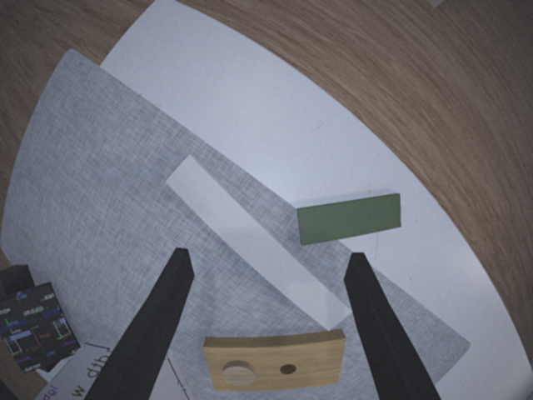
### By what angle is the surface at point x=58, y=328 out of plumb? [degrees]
41 degrees.

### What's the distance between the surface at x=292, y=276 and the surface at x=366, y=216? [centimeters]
6.2 centimeters.

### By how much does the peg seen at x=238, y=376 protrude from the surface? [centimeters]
0.7 centimeters.

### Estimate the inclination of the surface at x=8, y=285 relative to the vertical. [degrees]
1 degree.

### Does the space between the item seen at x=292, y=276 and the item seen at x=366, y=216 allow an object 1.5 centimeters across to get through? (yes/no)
No.

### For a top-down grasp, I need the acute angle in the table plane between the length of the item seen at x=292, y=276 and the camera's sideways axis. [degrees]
45 degrees.

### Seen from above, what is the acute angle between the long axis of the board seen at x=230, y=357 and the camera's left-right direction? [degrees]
3 degrees.

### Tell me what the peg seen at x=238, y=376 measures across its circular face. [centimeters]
2.5 centimeters.

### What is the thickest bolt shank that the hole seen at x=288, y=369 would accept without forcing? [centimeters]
1.3 centimeters.

